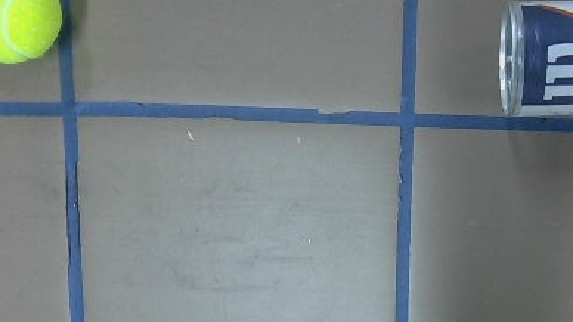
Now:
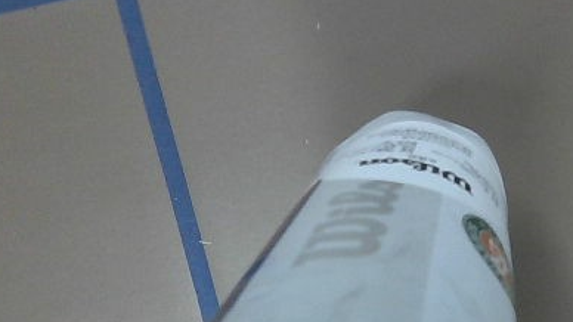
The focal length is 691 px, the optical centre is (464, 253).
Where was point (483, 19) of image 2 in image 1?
out of view
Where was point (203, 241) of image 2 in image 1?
out of view
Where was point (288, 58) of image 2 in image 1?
out of view
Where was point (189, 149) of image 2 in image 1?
out of view
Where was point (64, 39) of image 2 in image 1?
out of view
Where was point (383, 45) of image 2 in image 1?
out of view
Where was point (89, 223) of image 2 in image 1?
out of view
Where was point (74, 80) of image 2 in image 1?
out of view
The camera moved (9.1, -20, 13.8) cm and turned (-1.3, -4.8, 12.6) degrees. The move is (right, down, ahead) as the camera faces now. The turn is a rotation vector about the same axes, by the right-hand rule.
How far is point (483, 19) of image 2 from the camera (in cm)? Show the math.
Match in image 1: out of view, so can't triangulate
Depth ≈ 31.6 cm
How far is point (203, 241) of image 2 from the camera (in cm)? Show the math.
Match in image 1: out of view, so can't triangulate
Depth ≈ 33.5 cm
